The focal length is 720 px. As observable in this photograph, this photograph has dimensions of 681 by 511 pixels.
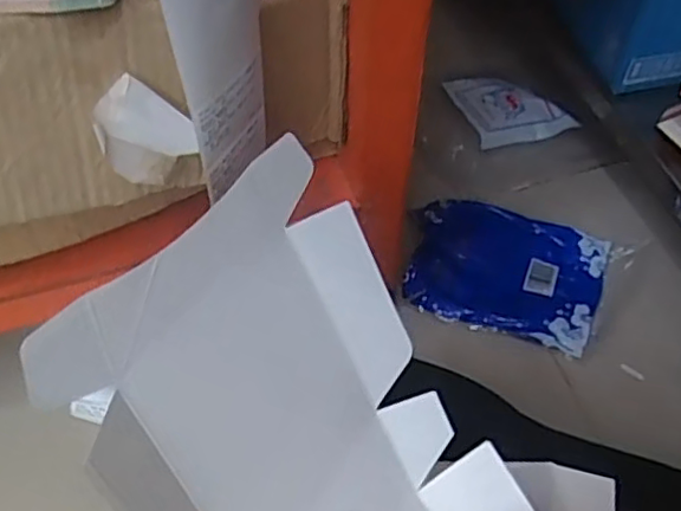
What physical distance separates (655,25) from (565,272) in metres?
0.24

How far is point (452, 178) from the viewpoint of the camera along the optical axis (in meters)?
0.79

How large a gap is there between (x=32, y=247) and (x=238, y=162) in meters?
0.17

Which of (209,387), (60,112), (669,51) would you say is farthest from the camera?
(669,51)

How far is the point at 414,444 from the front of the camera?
0.37 metres

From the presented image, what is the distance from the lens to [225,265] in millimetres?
302

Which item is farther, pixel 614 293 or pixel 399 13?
pixel 614 293

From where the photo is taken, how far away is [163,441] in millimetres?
263

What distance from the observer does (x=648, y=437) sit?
0.64 meters

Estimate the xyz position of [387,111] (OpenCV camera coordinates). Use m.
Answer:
(0.030, -0.094, 0.474)

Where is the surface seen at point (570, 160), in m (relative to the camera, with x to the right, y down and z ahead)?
(0.258, -0.107, 0.822)

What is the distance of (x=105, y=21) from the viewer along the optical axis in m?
0.34

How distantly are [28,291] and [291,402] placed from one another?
10.60 inches

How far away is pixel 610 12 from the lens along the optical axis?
2.342ft

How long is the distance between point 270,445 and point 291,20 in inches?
10.08

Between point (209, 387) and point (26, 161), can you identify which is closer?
point (209, 387)

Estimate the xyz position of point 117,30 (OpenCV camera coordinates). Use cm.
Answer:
(-10.9, -11.0, 34.7)

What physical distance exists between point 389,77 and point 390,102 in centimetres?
2.4

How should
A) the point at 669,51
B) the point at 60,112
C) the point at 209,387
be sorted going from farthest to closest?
the point at 669,51, the point at 60,112, the point at 209,387

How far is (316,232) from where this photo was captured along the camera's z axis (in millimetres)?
333

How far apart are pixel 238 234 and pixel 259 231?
0.47 inches

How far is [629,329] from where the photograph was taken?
0.70 metres

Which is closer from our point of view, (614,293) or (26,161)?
(26,161)
